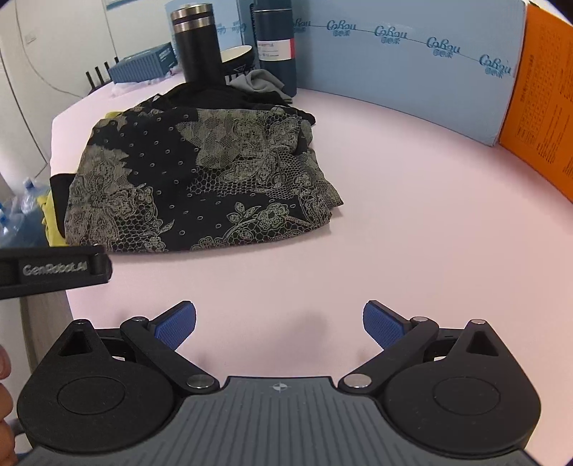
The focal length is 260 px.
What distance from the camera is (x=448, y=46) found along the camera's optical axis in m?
0.258

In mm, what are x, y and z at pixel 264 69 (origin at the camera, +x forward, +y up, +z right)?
(422, 306, -26)

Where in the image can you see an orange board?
[540,118]

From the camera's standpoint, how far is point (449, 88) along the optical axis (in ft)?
1.010

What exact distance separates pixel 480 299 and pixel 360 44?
1.379 ft

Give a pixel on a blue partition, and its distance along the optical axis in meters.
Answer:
(412,67), 0.326 meters

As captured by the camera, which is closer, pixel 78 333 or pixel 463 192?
pixel 78 333

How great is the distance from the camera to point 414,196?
0.259 meters

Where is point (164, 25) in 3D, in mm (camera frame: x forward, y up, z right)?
(1540, 1752, -965)

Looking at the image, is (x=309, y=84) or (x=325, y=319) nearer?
(x=325, y=319)

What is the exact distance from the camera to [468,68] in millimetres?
260

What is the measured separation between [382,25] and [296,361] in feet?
1.538

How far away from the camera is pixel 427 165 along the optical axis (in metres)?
0.295

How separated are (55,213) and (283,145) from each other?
286mm

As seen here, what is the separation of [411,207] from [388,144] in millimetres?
127

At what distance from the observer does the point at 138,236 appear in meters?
0.224

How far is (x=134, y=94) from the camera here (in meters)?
0.570

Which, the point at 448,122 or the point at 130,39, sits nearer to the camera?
the point at 448,122

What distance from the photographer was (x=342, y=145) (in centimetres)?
33.0
